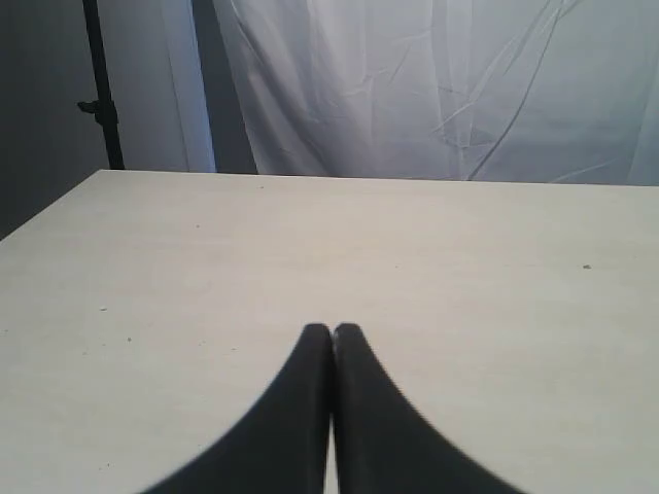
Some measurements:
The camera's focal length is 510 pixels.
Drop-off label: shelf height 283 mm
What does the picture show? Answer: A pale, nearly bare tabletop with a few small dark specks, a dark two-fingered gripper at the bottom edge, and grey-white sheeting and a black pole behind.
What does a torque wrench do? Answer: It tightens a nut or bolt to a set amount of torque.
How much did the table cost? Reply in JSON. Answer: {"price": null, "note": "can't tell from the photo"}
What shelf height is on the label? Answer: 283 mm
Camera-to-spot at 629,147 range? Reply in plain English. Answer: The depth is 73.1 cm.
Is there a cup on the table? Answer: No, there is no cup on the table.
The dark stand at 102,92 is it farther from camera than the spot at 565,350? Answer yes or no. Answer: yes
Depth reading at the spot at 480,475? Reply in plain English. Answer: Roughly 6.2 cm from the viewpoint.
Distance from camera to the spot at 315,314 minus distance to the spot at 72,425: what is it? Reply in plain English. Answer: 9.5 cm farther.
